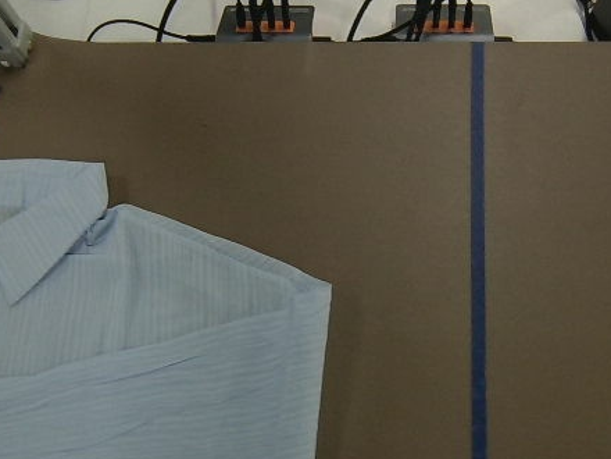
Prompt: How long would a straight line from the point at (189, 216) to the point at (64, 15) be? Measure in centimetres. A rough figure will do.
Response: Roughly 35 centimetres

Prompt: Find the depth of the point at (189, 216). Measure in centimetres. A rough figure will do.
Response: Roughly 49 centimetres

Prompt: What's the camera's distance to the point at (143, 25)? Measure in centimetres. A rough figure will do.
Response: Roughly 69 centimetres

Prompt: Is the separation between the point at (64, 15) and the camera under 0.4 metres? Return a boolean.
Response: False

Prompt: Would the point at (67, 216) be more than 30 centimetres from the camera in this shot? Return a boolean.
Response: True

